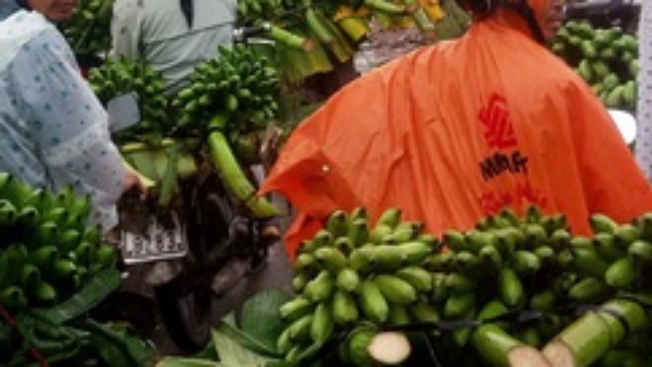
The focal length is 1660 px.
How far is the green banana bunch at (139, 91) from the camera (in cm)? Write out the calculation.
Edges: (96, 95), (175, 96)
Actual size ≈ 30.2 cm
Apparent size = √((175 − 96)² + (96 − 95)²) = 79 px
Distance = focal length × actual size ÷ apparent size = 1660 × 30.2 ÷ 79 = 634.6 cm
